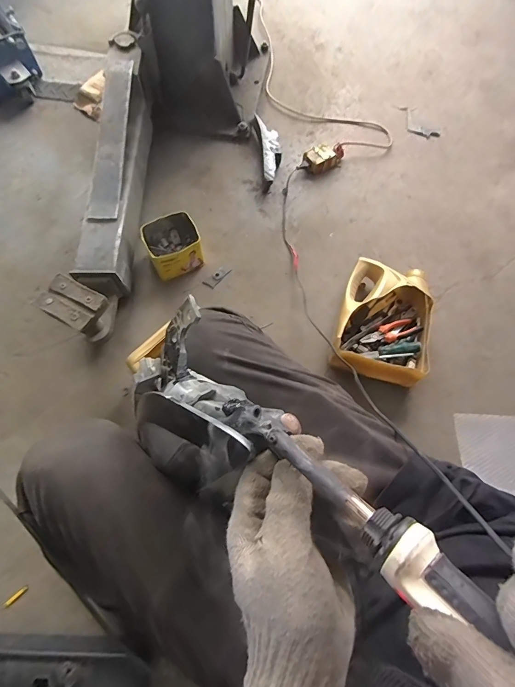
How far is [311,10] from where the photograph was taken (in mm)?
1516

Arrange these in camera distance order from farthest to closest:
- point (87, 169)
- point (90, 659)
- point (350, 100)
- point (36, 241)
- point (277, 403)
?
point (350, 100) → point (87, 169) → point (36, 241) → point (90, 659) → point (277, 403)

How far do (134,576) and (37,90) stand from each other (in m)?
1.524

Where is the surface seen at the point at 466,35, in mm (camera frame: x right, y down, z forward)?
(873, -1283, 1497)

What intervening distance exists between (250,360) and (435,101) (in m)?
1.420

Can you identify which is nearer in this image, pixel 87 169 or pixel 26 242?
pixel 26 242

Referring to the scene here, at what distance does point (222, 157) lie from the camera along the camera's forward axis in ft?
3.759

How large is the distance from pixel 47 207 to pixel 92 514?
0.987 metres

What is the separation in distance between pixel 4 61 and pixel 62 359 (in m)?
1.019

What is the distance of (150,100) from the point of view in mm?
1055

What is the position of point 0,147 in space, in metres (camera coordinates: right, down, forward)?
(-0.807, -0.614, 1.127)

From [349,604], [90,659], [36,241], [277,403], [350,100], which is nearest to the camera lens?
[349,604]

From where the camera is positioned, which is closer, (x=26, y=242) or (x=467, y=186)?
(x=26, y=242)

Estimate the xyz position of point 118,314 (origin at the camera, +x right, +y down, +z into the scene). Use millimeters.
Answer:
(-347, -72, 899)

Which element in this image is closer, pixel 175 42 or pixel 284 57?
pixel 175 42

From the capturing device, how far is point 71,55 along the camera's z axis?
4.241 feet

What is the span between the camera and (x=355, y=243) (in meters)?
1.021

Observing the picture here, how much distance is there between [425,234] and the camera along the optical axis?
3.391 ft

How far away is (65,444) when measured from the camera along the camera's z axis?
351mm

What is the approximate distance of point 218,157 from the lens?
1.144m

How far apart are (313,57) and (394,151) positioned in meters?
0.571

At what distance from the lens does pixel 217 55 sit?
1.041 metres

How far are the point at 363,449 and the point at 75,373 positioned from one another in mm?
699
